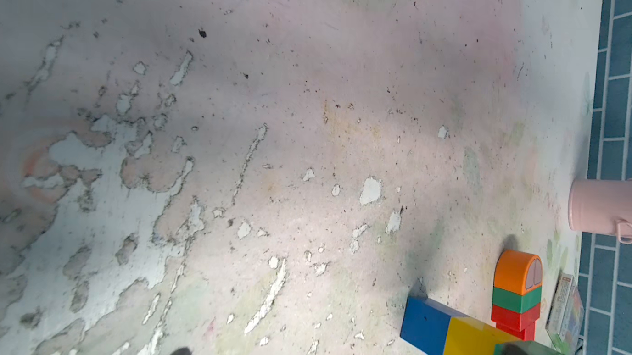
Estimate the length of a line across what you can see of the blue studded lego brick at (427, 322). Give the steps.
Real size ≈ 3.8 cm
Opposite edges: (415, 346), (438, 303)
Size in the image = √((438 - 415)² + (346 - 303)²) = 49 px
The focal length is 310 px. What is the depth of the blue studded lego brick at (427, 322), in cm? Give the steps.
Distance = focal length × real size / size in the image = 310 × 3.8 / 49 = 24.0 cm
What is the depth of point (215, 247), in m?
0.152
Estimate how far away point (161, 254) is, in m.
0.137
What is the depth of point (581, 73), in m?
0.571
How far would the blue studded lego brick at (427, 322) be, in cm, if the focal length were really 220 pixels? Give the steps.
Distance = focal length × real size / size in the image = 220 × 3.8 / 49 = 17.1 cm
